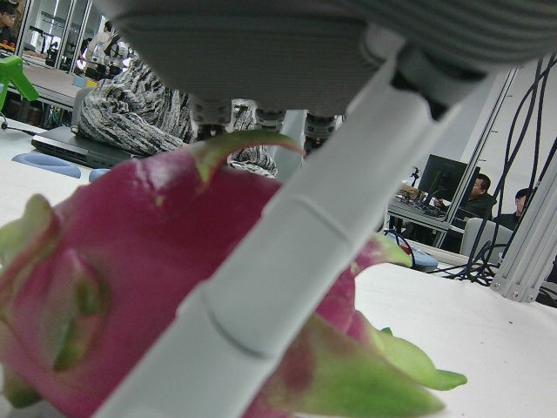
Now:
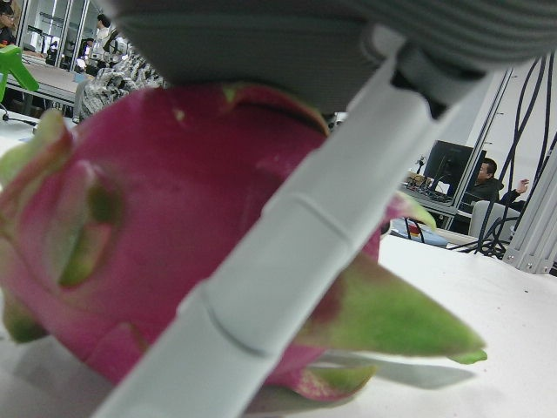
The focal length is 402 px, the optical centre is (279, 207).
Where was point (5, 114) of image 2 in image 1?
[4, 122]
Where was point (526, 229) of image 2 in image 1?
[514, 256]
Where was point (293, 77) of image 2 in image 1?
moved
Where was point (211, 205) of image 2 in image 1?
hidden
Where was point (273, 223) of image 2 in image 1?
moved
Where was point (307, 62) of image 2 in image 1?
moved
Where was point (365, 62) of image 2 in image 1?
on the gripper
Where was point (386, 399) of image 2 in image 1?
out of view
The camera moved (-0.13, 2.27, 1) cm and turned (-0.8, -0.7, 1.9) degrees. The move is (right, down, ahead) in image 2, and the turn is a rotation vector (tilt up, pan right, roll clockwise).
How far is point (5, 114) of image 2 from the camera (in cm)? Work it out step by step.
Match in image 1: (4, 122)
Lens distortion: small
Corrected for the turn = (4, 122) rotated by (0.8, 0.7, -1.9) degrees = (8, 126)
Disparity in y = 126 − 114 = 12 px
Pixels from centre = 126 − 207 = -81 px
Depth = (focal length × move down − pixels from centre × move ahead) ÷ disparity = (402 × 2.27 − (-81) × 1) ÷ 12 = (912.54 − (-81)) ÷ 12 = 993.54 ÷ 12 = 82.8 cm
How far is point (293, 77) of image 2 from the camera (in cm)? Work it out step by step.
Match in image 1: it moved, so can't triangulate
Depth ≈ 9.1 cm
